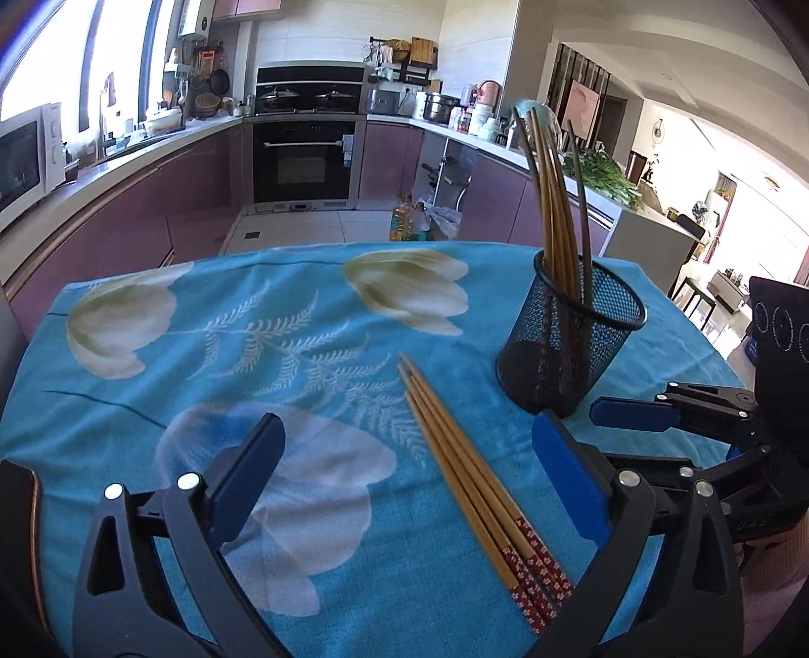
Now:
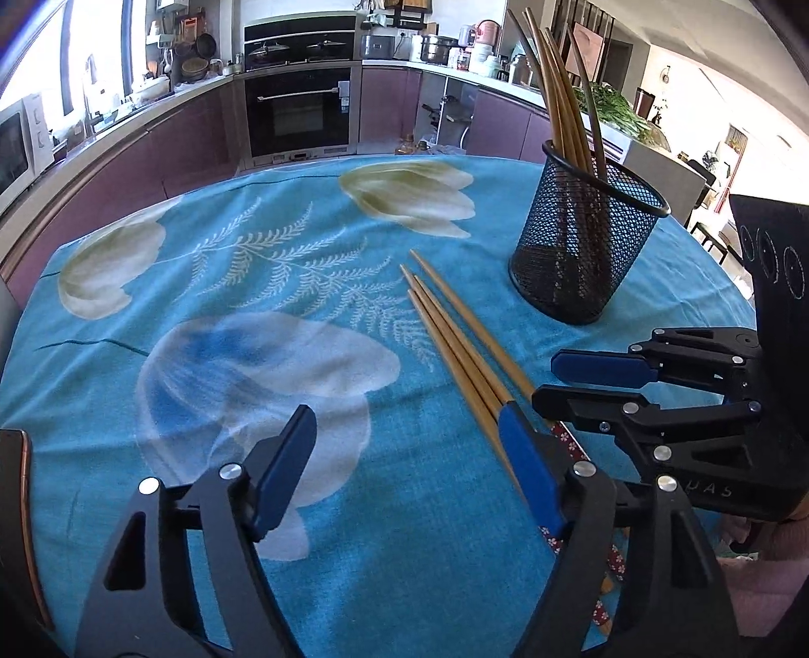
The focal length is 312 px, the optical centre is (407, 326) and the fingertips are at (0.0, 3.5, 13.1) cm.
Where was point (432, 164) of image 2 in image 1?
[429, 253]
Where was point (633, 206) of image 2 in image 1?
[611, 325]
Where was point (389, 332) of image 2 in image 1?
[387, 430]
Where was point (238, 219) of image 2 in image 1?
[248, 303]
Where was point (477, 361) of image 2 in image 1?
[462, 458]
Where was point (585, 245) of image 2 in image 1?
[566, 350]
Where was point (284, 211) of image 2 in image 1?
[292, 297]
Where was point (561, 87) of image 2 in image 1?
[555, 184]
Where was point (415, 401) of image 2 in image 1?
[409, 492]
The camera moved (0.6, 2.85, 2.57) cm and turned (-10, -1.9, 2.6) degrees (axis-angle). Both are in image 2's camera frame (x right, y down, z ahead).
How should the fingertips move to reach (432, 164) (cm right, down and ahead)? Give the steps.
Match in image 1: (429, 253)
Lens distortion: too large to triangulate
Estimated depth ≈ 29.2 cm
Right of the camera ≈ 2.5 cm
Down from the camera ≈ -16.9 cm
From the fingertips = (right, down, depth) - fingertips = (2.5, -16.9, 29.2) - (0.0, 3.5, 13.1) = (2.5, -20.4, 16.1) cm
Is that point where the fingertips would close? no
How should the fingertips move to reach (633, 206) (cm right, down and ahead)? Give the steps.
Match in image 1: (611, 325)
Lens distortion: too large to triangulate
Estimated depth ≈ 11.6 cm
Right of the camera ≈ 11.2 cm
Down from the camera ≈ -6.0 cm
From the fingertips = (right, down, depth) - fingertips = (11.2, -6.0, 11.6) - (0.0, 3.5, 13.1) = (11.2, -9.5, -1.5) cm
Is that point where the fingertips would close? no
